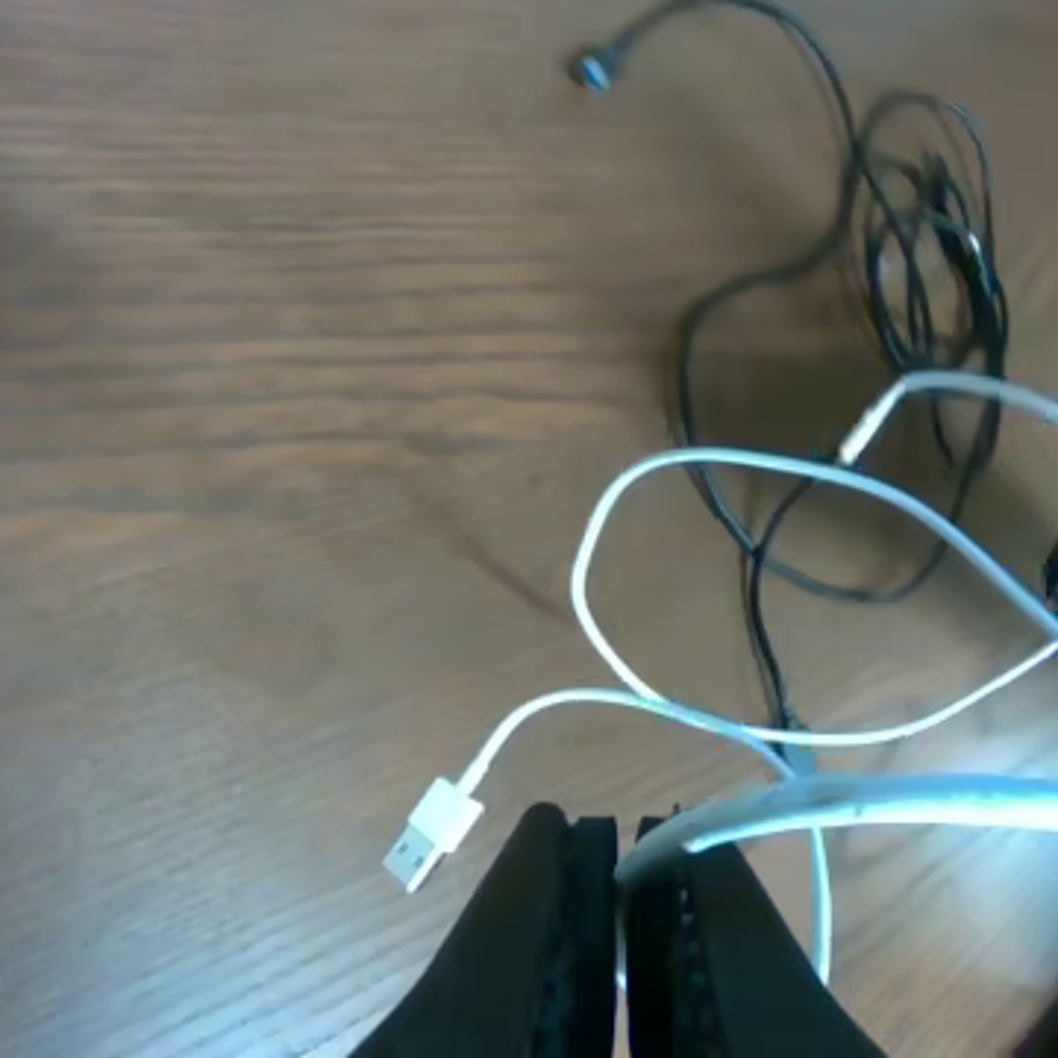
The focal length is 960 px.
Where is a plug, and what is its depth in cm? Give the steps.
Location: (442, 818)
Edge pixels: (399, 883), (461, 790)
Size in the image = sqrt((461 - 399)^2 + (883 - 790)^2) = 112 px
True size: about 3.6 cm
Depth = focal length * true size / size in the image = 960 * 3.6 / 112 = 30.9 cm
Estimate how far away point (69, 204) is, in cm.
29.1
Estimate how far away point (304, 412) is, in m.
0.33
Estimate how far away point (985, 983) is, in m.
0.49
